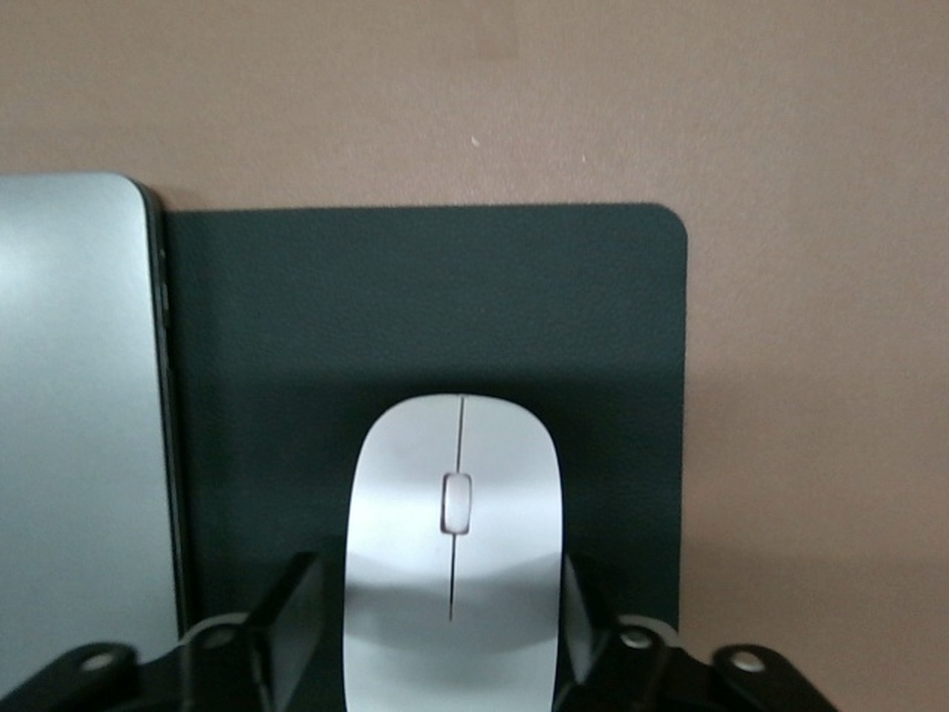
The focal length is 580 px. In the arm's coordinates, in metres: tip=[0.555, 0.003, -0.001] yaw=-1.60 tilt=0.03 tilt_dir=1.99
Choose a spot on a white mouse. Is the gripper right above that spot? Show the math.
White mouse: at (452, 564)
Spot straight below the gripper: (443, 579)
Error right in the image ≈ 0.005 m
Error up in the image ≈ 0.013 m
Image right, in the arm's axes = (cos(yaw), sin(yaw)) = (cos(-1.60), sin(-1.60)) = (-0.029, -1.000)
Image up, in the arm's axes = (-sin(yaw), cos(yaw)) = (1.000, -0.029)
Move = error right × image right + error up × image up = 0.005 × (-0.029, -1.000) + 0.013 × (1.000, -0.029) = (0.013, -0.005) m
Target = tip + move = (0.555, 0.003) + (0.013, -0.005) = (0.568, -0.002) m
Length of the move = √(0.013² + (-0.005)²) = 0.014 m
Lined up (within 0.02 m)? 0.014 < 0.02, so yes
